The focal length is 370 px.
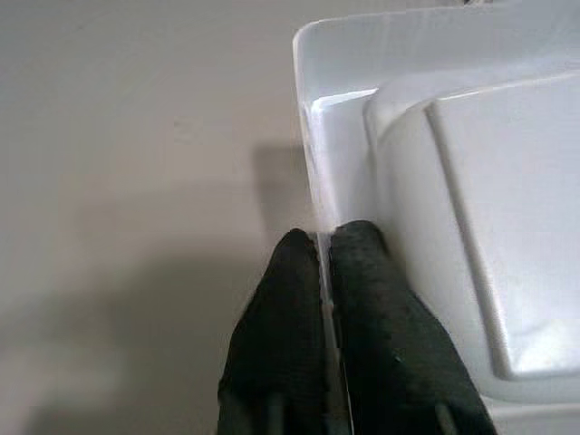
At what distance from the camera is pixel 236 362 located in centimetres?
6.0

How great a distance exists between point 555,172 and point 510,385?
45mm

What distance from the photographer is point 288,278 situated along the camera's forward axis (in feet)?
0.237

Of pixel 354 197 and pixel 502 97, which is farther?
pixel 354 197

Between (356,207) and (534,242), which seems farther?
(356,207)

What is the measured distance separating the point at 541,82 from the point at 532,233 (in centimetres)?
3.6

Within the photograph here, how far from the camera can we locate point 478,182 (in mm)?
81

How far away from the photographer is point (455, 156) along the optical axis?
0.082m

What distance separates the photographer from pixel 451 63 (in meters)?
0.129

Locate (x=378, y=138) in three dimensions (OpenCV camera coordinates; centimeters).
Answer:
(2.6, -2.4, 11.2)

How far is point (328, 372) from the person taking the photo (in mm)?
63

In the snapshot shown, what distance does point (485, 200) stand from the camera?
81mm

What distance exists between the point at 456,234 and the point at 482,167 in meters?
0.016

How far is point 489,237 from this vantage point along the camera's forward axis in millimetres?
79

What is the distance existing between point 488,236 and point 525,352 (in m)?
0.024

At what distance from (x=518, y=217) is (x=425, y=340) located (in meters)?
0.039

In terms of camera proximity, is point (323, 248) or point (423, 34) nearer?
point (323, 248)

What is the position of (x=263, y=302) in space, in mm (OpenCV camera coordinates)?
(-6, 15, 69)

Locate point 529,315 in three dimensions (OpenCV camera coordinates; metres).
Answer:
(0.046, 0.019, 0.072)

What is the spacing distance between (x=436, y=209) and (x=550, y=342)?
3.3 centimetres

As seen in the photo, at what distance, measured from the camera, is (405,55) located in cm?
12.4
